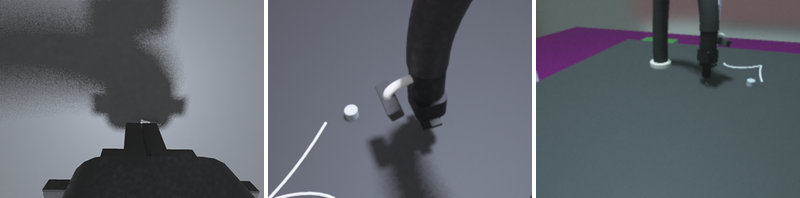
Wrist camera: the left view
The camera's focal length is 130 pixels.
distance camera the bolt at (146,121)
About 13.9 cm.
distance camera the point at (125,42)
About 11.8 cm.
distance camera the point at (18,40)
About 11.6 cm.
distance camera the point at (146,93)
About 13.3 cm.
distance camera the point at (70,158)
About 15.6 cm.
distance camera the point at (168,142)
About 15.1 cm.
